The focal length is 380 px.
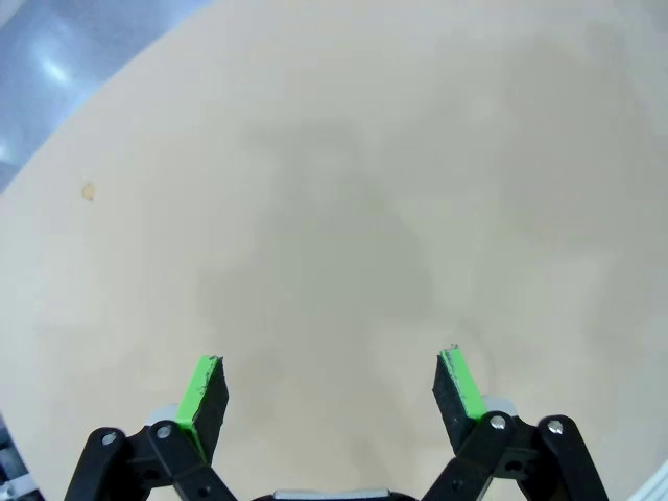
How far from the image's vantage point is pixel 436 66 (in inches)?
10.39

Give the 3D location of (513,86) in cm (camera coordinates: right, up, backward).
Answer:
(14.3, 13.5, -25.6)

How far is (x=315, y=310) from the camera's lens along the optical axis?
252 millimetres

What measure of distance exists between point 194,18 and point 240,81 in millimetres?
105

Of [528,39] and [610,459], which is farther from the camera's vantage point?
[528,39]

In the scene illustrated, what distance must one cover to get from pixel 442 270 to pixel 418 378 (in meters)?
0.074

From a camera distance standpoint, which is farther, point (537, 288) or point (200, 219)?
point (200, 219)

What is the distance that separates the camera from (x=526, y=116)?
25.2cm

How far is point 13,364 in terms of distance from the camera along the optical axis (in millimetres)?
276

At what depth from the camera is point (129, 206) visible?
277 millimetres

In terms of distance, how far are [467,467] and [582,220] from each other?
23.5cm

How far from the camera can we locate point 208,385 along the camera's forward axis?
121 millimetres

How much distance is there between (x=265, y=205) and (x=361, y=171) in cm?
7.2

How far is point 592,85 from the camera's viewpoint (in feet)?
0.818

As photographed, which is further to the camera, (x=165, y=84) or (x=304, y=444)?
(x=165, y=84)

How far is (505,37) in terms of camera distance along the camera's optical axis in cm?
26.2

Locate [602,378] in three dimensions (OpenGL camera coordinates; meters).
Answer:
(0.203, -0.091, -0.223)

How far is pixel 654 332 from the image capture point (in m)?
0.221

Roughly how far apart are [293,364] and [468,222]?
15.4 cm

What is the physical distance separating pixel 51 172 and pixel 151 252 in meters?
0.159

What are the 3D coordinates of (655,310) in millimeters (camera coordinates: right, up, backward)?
(260, -43, -223)
